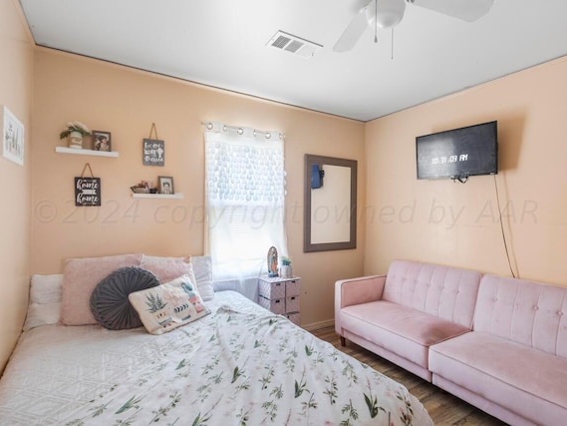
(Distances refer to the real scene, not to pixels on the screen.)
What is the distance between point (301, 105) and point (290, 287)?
2.06m

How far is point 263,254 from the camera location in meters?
3.31

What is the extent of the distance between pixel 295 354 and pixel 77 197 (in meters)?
2.07

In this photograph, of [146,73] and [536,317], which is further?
[146,73]

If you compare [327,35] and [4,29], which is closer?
[4,29]

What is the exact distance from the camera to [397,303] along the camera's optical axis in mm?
3226

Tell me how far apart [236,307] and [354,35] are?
2064mm

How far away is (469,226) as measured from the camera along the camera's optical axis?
117 inches

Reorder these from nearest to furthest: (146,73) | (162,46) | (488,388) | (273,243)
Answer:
(488,388) → (162,46) → (146,73) → (273,243)

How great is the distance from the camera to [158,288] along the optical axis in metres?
2.17

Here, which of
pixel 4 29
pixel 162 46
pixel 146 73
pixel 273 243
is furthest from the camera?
pixel 273 243

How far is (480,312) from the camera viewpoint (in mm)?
2579

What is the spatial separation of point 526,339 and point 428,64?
7.42ft

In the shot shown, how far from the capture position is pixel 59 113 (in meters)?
2.37

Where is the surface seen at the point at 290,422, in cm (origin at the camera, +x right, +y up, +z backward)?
(3, -78, -114)

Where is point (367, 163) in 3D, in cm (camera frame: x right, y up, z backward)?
(113, 67, -411)

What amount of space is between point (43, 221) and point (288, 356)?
2102 millimetres

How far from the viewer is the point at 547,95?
7.98 ft

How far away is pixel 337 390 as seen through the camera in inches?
52.7

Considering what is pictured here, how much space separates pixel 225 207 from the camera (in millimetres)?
3073

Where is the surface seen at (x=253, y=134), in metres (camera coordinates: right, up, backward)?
(-0.32, 0.83, -3.23)

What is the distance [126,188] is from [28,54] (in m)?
1.10

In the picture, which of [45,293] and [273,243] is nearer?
[45,293]
